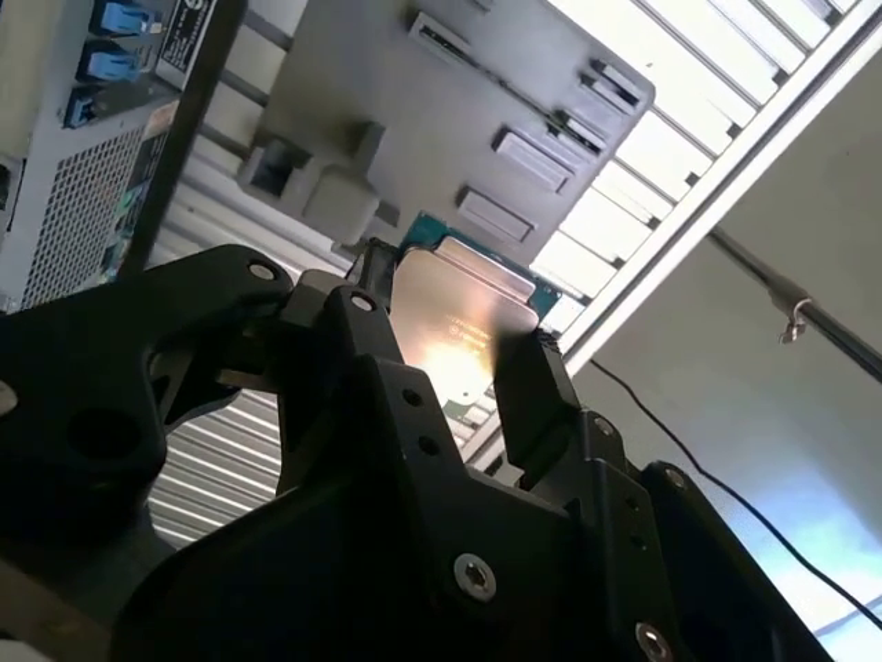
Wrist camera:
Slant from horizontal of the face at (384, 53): 0 deg
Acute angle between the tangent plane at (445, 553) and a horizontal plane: 84 deg
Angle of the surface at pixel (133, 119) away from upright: 1 deg
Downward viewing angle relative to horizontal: 57 deg
